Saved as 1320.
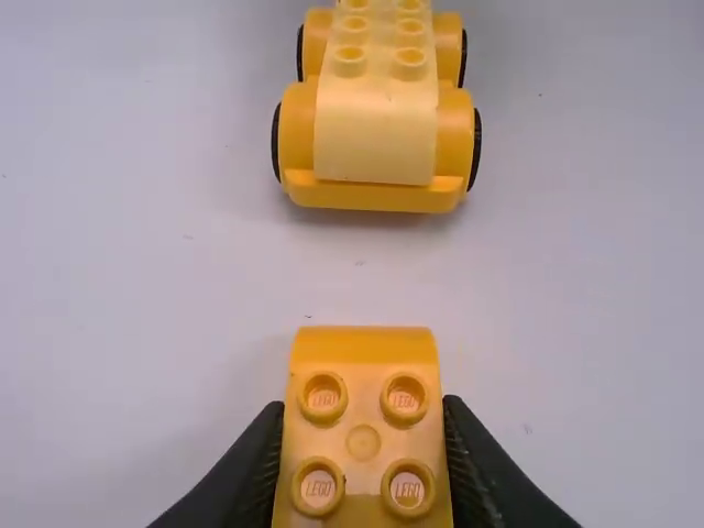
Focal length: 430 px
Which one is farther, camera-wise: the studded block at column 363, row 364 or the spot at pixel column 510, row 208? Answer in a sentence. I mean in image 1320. The spot at pixel column 510, row 208 lies farther out.
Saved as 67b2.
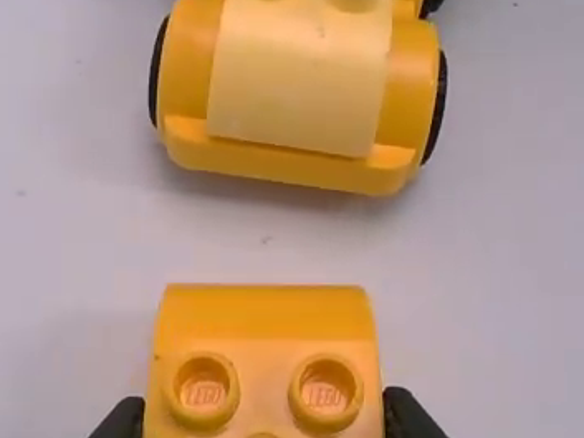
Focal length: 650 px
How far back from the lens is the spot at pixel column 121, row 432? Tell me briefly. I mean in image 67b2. About 0.08 metres from the camera.
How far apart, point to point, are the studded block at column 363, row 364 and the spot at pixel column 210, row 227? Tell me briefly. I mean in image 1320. Looks like 0.08 metres.
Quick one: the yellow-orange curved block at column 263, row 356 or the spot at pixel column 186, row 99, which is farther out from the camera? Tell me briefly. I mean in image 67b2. the spot at pixel column 186, row 99
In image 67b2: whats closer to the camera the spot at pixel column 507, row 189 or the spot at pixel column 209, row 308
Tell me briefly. The spot at pixel column 209, row 308, it seems.
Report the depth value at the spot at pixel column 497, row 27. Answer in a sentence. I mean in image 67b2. It's about 0.19 metres away.
